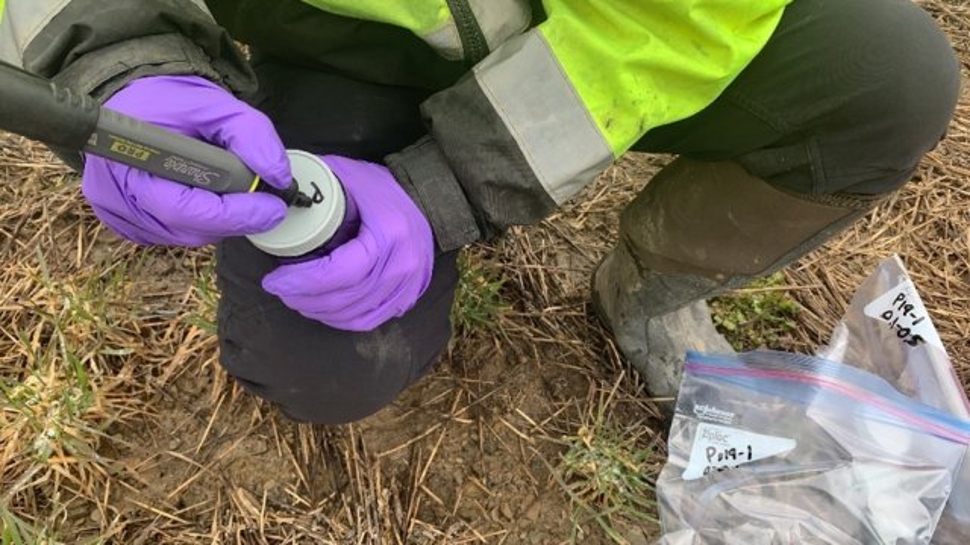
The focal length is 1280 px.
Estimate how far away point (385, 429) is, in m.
1.148
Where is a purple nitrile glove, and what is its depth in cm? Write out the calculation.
Position in the image: (176, 200)
Opposite edges: (85, 196), (281, 143)
Span in pixels = √((281 - 85)² + (196 - 143)²) = 203 px
Real span ≈ 13.6 cm
Distance = focal length · real span / span in pixels = 1280 · 13.6 / 203 = 85.8 cm
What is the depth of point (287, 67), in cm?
106.7
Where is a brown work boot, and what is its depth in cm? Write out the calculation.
Position in the image: (649, 329)
Opposite edges: (596, 270), (684, 359)
Span in pixels = √((684 - 596)² + (359 - 270)²) = 125 px
Real span ≈ 12.1 cm
Distance = focal length · real span / span in pixels = 1280 · 12.1 / 125 = 123.9 cm
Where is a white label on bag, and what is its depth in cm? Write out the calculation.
Position in the image: (729, 448)
Opposite edges: (690, 457), (793, 439)
Span in pixels = √((793 - 690)² + (457 - 439)²) = 105 px
Real span ≈ 9.3 cm
Distance = focal length · real span / span in pixels = 1280 · 9.3 / 105 = 113.4 cm
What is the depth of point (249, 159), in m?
0.846
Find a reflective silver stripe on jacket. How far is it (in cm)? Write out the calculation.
Position in the image: (544, 115)
Opposite edges: (503, 44), (584, 185)
Span in pixels = √((584 - 503)² + (185 - 44)²) = 163 px
Real span ≈ 12.1 cm
Distance = focal length · real span / span in pixels = 1280 · 12.1 / 163 = 95.0 cm
